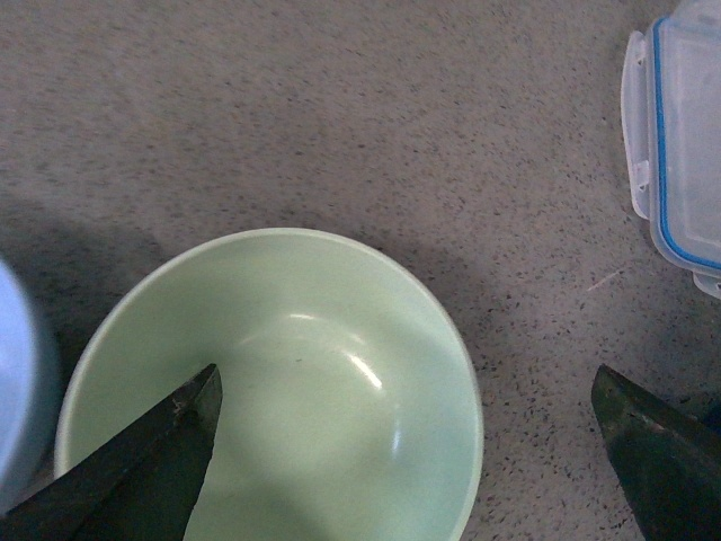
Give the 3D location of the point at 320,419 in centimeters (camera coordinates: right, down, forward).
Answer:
(-1.7, 6.0, 18.5)

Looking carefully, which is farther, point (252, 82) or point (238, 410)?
point (252, 82)

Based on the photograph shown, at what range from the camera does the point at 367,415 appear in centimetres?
18.8

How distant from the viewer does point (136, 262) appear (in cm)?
20.1

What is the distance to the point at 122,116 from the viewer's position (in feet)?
0.748

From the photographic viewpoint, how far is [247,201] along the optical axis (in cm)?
21.8

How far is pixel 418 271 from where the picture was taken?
215 mm

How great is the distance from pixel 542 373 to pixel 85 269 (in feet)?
0.691

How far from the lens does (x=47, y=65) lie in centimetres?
23.5

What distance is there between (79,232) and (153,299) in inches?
3.65

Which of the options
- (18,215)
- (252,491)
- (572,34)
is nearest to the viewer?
(252,491)

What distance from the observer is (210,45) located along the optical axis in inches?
9.89

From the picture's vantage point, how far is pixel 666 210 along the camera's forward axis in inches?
9.20

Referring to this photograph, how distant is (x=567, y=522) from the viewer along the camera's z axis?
7.16 inches

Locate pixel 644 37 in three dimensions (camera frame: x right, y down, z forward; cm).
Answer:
(17.9, -15.0, 28.0)

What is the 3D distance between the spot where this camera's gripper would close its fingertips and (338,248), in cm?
6.5

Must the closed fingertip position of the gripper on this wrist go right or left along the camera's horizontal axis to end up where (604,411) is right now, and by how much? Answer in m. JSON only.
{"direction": "right", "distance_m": 0.045}

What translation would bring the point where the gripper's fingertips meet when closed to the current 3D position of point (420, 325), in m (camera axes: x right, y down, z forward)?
(0.014, -0.005, 0.061)

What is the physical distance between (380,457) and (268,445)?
4.5 cm

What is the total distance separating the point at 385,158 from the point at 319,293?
9.7cm

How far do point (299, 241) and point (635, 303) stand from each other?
17.5 cm

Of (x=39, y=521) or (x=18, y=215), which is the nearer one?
(x=39, y=521)

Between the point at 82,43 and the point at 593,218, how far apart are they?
11.50 inches

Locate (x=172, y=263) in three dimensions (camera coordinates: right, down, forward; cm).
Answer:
(-5.9, -0.4, 14.0)

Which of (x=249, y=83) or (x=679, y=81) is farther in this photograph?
(x=679, y=81)

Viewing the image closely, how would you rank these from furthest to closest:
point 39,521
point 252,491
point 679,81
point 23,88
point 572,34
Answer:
1. point 572,34
2. point 679,81
3. point 23,88
4. point 252,491
5. point 39,521

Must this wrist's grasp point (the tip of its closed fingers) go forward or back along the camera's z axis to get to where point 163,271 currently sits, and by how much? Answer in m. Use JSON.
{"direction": "forward", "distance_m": 0.038}
